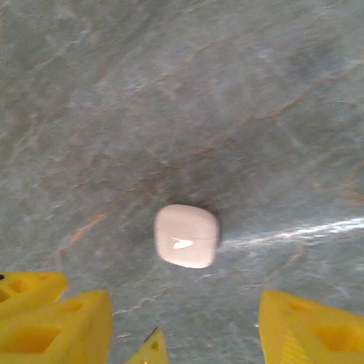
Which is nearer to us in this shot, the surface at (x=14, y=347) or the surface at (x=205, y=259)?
the surface at (x=14, y=347)
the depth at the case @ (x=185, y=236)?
22.2 centimeters
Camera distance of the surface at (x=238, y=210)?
22.1 centimeters
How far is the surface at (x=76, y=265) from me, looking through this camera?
29.9 centimeters
